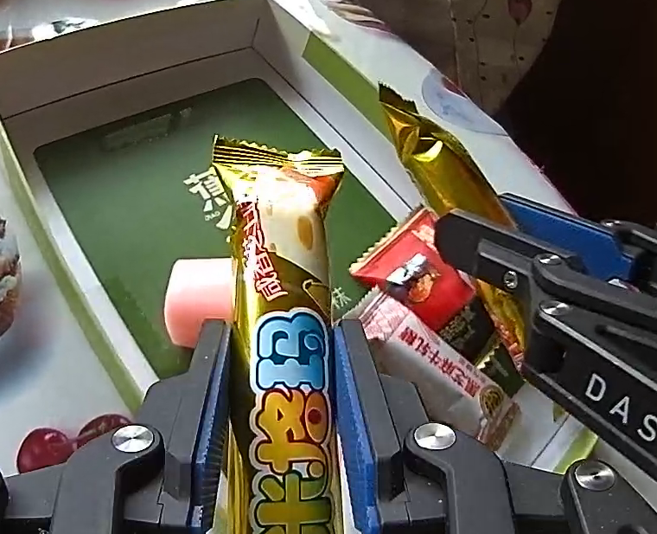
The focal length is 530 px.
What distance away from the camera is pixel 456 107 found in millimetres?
291

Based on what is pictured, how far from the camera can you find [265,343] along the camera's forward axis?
112 mm

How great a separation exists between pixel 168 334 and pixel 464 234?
0.10 m

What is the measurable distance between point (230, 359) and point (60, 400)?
0.07 metres

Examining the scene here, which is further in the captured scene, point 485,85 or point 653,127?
point 653,127

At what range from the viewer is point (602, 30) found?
28.12 inches

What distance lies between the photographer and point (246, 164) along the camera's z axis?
0.14 m

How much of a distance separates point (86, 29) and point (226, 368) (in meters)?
0.16

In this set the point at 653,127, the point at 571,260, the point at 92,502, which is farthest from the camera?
the point at 653,127

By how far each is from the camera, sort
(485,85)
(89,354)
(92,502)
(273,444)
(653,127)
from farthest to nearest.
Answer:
(653,127) → (485,85) → (89,354) → (273,444) → (92,502)

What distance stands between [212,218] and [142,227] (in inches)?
1.08

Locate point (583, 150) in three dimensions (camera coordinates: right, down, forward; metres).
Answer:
(0.483, -0.203, 0.899)

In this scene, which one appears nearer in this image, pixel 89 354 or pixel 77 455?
pixel 77 455

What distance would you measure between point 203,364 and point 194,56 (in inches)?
7.44

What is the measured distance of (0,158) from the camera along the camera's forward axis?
0.18 m

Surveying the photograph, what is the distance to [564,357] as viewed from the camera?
4.35 inches

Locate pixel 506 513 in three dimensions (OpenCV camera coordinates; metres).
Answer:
(0.026, 0.035, 0.067)

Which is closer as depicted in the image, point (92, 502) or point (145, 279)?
point (92, 502)

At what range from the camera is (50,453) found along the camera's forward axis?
5.46 inches

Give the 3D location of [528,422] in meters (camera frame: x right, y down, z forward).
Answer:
(0.079, 0.062, 0.193)

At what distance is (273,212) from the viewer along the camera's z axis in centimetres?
12.6

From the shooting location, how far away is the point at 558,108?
86.0cm
